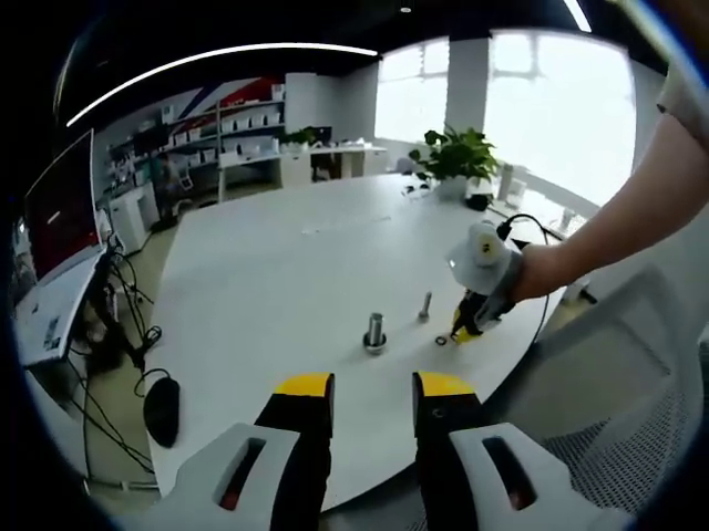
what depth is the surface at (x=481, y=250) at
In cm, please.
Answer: I'd say 21.6 cm.
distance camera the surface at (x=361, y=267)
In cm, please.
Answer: Around 52.4 cm.
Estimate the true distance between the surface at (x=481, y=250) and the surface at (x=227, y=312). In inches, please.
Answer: Roughly 16.8 in in a straight line.
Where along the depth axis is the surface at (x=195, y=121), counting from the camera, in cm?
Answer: It's 330.1 cm away.
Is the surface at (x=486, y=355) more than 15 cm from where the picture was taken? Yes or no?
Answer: Yes.
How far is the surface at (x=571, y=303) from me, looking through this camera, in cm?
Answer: The surface at (x=571, y=303) sits about 148.4 cm away.
